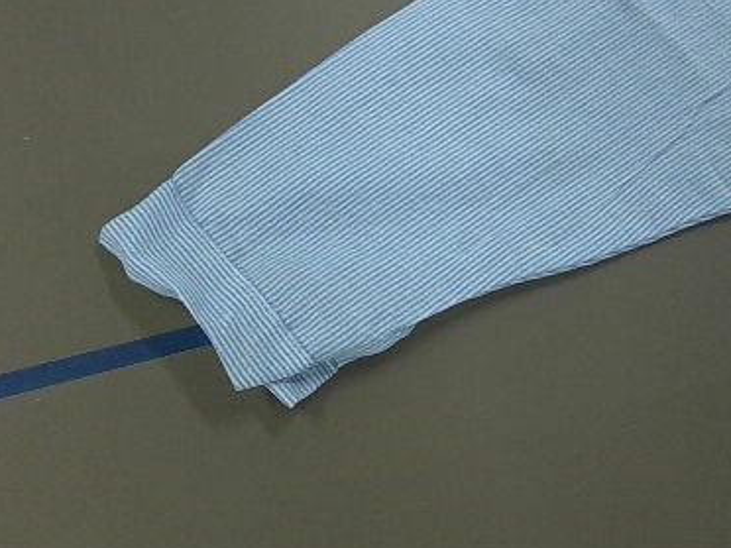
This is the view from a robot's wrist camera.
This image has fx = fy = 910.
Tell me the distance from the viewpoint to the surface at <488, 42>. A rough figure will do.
442 mm

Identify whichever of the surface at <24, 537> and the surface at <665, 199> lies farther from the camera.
the surface at <665, 199>

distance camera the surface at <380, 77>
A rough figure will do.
433 mm

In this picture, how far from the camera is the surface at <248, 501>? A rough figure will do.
390 mm

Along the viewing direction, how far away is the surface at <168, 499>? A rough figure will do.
386 mm

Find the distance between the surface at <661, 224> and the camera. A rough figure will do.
436 mm

